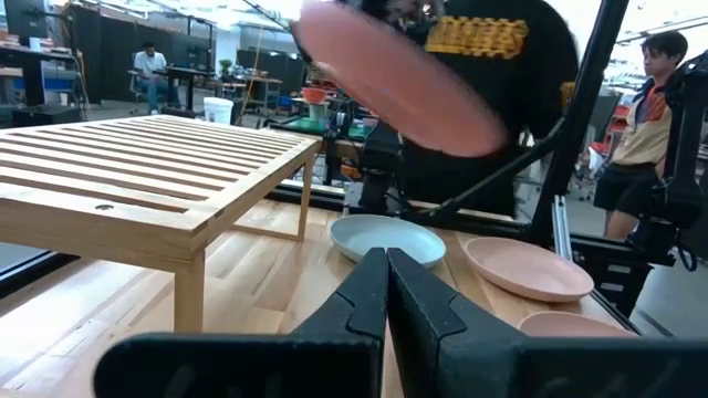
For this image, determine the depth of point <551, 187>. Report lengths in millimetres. 728mm
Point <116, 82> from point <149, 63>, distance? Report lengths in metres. 0.476m
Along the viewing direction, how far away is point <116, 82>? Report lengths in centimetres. 441.7cm
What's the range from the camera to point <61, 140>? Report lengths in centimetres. 32.2cm
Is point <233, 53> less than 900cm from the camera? yes
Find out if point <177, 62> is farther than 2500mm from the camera yes
